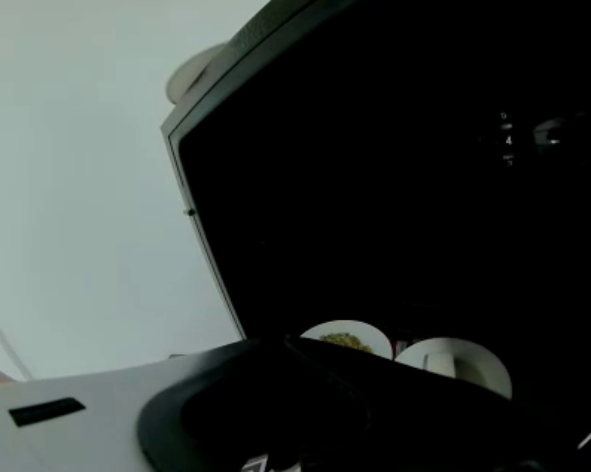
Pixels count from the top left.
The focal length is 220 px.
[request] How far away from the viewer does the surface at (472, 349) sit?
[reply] ~22.8 centimeters
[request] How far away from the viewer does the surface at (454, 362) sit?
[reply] ~22.7 centimeters
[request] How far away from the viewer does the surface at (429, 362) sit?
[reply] ~23.7 centimeters
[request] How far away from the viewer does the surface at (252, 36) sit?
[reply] ~9.6 centimeters
